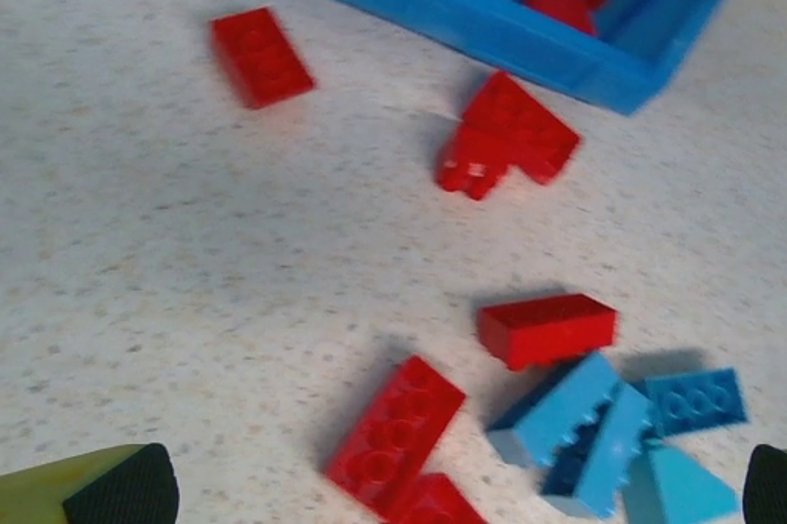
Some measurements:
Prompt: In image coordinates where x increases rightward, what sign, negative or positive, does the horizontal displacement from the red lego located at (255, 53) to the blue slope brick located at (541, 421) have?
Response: positive

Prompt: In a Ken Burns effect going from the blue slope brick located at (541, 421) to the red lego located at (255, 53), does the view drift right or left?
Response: left

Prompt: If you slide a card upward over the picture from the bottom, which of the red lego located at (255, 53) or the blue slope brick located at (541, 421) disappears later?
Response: the red lego

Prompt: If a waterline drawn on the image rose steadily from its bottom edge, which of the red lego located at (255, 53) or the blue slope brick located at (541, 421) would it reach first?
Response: the blue slope brick

